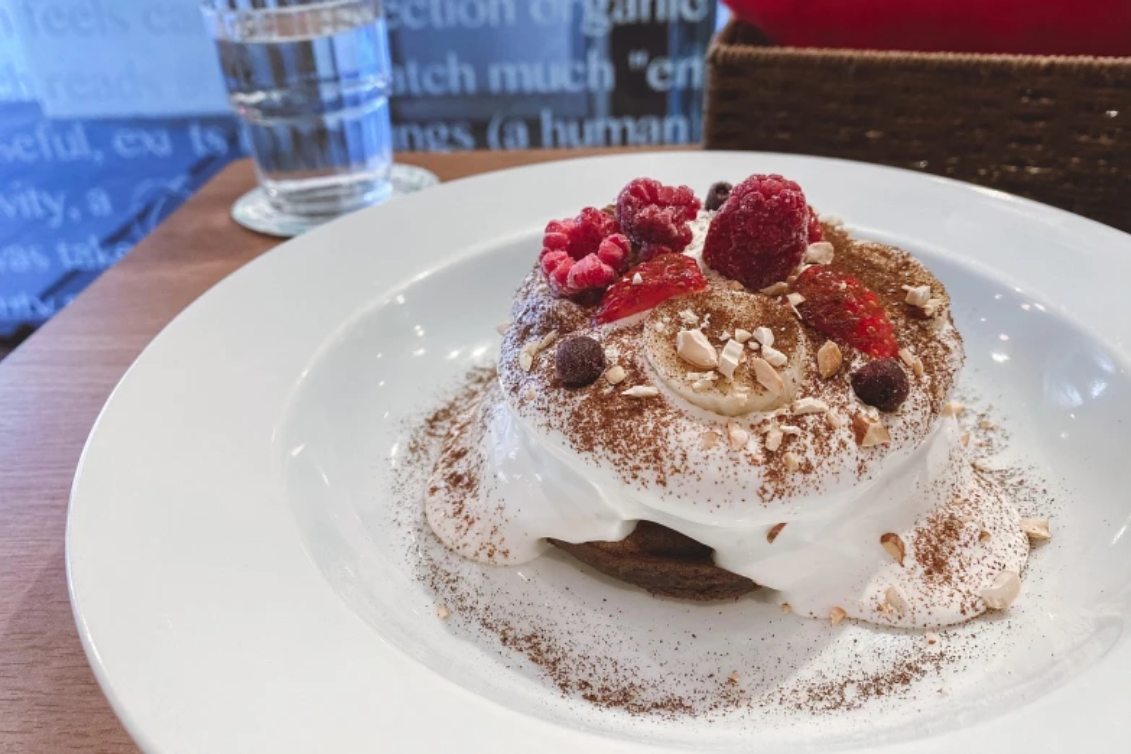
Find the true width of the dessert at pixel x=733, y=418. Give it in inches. 4.8 in
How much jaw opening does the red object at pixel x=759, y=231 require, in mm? 21 mm
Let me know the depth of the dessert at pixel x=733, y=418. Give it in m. 0.221 m
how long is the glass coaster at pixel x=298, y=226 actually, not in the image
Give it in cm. 7.6 cm
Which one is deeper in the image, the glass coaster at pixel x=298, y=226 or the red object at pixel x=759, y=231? The glass coaster
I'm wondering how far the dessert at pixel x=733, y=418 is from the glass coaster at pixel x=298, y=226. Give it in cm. 21.2 cm
